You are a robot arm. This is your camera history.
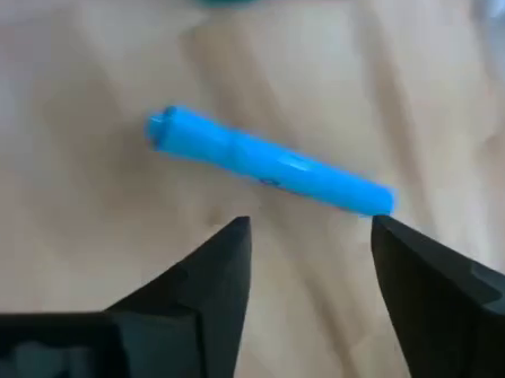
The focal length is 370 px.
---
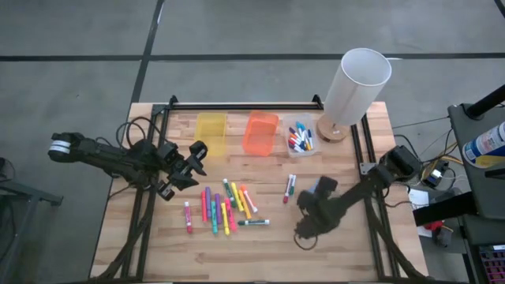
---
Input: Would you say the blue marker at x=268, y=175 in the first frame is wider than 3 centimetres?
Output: no
